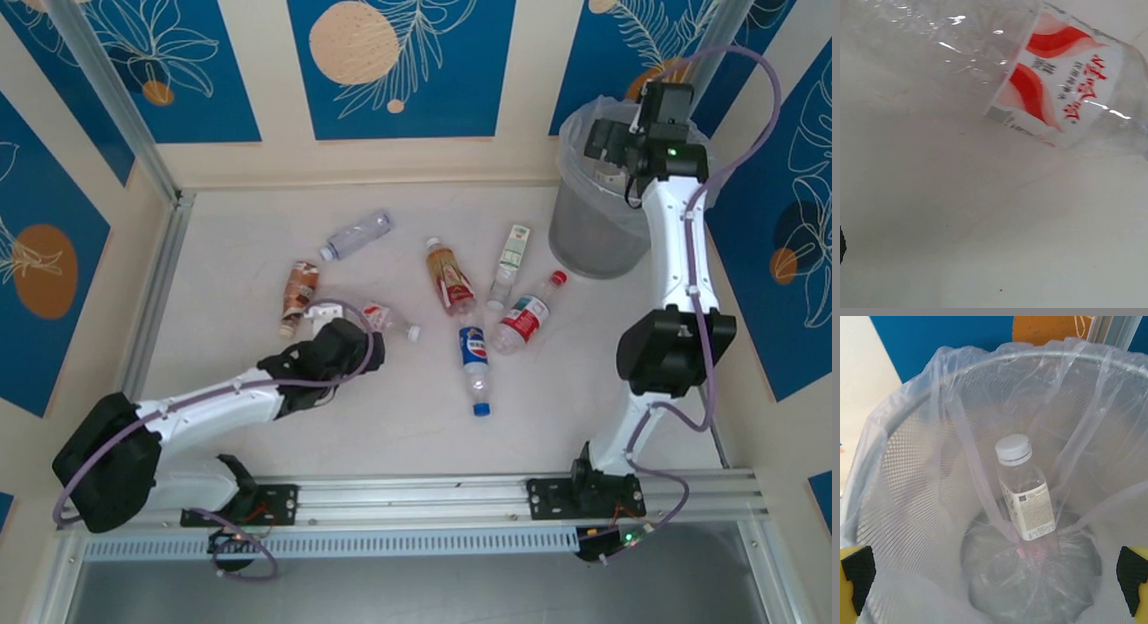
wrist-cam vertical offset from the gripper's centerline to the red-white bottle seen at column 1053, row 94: up by 0.020 m
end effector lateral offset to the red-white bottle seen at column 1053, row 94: right by 0.027 m
